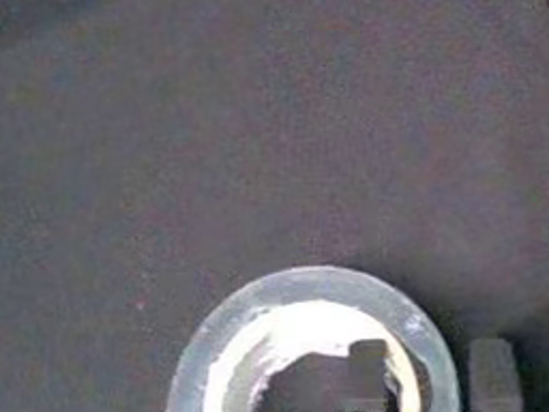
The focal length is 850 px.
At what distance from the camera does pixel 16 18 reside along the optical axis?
0.263 metres

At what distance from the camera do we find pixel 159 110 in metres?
0.238

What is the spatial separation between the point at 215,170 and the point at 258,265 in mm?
30

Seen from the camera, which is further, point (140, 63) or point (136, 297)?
point (140, 63)

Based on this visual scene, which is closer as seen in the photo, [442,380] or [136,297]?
[442,380]

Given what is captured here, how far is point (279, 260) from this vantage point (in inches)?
8.39

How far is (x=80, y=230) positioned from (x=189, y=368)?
0.057 m

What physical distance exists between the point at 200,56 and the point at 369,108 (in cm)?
5.2

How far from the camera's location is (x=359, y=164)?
21.8 centimetres

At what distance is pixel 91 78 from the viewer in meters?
0.248

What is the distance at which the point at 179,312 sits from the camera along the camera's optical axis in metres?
0.214

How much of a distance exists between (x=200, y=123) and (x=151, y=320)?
0.054 m

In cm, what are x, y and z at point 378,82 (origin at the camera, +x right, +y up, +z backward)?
(2.8, 3.3, -22.6)

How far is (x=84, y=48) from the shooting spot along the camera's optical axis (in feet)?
0.829

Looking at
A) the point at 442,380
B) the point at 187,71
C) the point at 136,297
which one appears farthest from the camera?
the point at 187,71

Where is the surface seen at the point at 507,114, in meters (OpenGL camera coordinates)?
(0.061, 0.024, -0.214)

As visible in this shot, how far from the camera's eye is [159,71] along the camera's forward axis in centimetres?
24.3

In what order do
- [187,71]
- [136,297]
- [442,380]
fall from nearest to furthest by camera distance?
1. [442,380]
2. [136,297]
3. [187,71]

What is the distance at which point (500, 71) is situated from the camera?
0.719 ft

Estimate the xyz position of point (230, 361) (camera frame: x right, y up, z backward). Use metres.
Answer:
(-0.009, -0.033, -0.190)

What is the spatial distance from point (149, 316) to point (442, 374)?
0.075m

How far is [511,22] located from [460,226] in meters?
0.062
